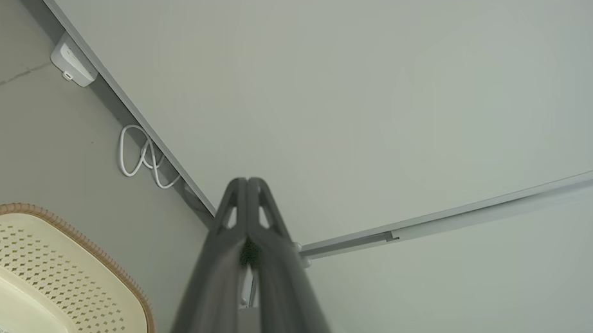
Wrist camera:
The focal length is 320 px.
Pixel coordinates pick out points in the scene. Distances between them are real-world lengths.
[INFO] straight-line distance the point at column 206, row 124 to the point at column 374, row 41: 15.3 inches
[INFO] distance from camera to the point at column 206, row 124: 27.7 inches
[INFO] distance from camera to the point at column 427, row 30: 23.2 inches
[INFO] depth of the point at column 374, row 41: 23.7 inches
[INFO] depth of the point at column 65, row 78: 23.9 inches
